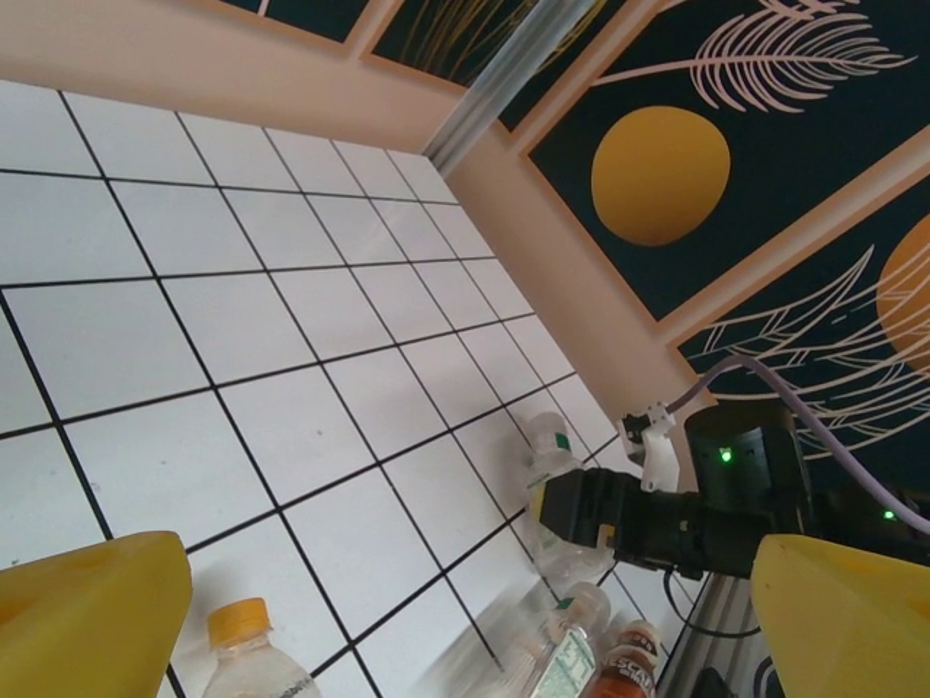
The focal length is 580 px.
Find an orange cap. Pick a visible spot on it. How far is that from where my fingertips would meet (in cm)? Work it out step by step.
Where the fingertips would meet: pixel (470, 561), depth ≈ 9.4 cm
Orange cap: pixel (237, 621), depth ≈ 29.4 cm
Forward = object depth − fingertip depth = 29.4 − 9.4 = 20.0 cm
Right of the fingertips ≈ -11.7 cm
Down from the fingertips ≈ 10.4 cm
Distance = √(forward² + right² + down²) = √(20.0² + (-11.7)² + 10.4²) = 25.4 cm
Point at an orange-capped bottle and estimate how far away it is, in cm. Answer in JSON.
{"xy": [628, 675], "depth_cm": 43.3}
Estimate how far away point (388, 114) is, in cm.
76.9
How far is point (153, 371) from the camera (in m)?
0.388
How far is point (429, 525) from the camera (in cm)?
46.7
